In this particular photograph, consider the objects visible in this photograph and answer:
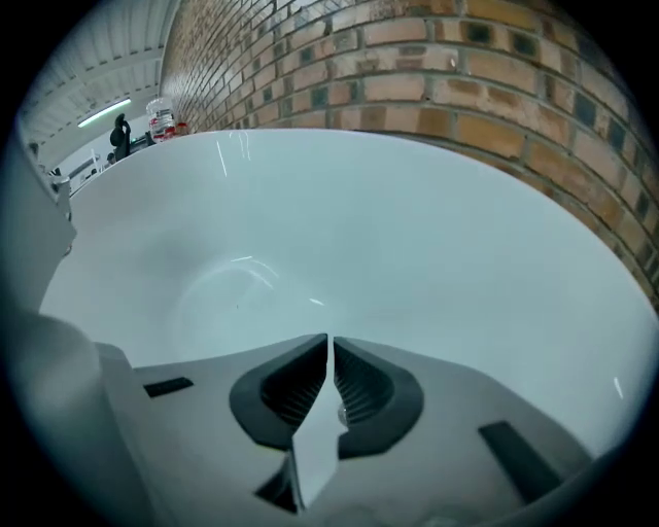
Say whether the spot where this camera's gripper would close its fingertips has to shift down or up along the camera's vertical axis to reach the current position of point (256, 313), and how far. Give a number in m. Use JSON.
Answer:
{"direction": "down", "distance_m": 0.101}

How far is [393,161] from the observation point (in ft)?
0.690

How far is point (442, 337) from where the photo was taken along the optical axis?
0.243 meters

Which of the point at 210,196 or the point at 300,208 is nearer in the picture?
the point at 300,208

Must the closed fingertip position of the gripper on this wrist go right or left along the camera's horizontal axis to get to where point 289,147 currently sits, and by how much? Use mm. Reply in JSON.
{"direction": "left", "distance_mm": 91}

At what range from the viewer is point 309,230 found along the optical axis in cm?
38.3

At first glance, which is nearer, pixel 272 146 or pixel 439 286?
pixel 439 286

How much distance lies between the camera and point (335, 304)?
40.5 cm

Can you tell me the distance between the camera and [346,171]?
0.868 feet

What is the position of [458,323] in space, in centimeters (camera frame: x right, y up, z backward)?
(22.8, -11.0, -22.1)

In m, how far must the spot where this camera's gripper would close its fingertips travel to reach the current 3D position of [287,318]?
0.345

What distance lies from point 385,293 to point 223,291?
1.719 ft

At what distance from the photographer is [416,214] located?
0.222 meters

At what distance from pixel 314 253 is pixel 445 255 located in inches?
11.50

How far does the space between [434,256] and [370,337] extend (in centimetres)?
23.3

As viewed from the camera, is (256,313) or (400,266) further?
(256,313)

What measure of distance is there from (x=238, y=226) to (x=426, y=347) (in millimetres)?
666

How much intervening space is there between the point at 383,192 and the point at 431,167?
3.39 inches

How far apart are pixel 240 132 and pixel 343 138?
0.414 meters

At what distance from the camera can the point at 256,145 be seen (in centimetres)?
36.7

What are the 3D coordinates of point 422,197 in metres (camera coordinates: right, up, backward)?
(0.140, 0.100, -0.207)

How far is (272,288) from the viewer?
464 mm

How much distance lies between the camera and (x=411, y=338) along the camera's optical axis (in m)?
0.284

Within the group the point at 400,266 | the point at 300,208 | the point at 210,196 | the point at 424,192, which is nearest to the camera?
the point at 424,192

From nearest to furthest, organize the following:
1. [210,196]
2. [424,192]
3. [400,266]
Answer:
[424,192], [400,266], [210,196]

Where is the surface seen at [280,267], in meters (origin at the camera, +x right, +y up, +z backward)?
(-0.161, -0.015, -0.482)

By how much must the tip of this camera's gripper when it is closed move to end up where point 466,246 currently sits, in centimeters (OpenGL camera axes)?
(20.9, 7.7, -8.0)
